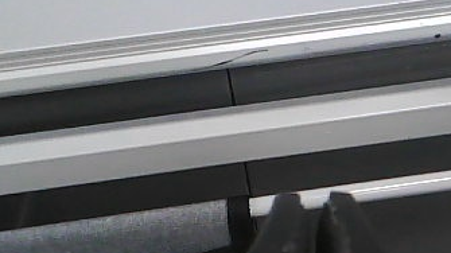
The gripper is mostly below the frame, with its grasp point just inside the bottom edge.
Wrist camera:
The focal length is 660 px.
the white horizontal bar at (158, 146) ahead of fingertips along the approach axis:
17.2 cm.
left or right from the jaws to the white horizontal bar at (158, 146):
Left.
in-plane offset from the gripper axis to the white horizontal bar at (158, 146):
6.8 cm to the left, 7.4 cm down.
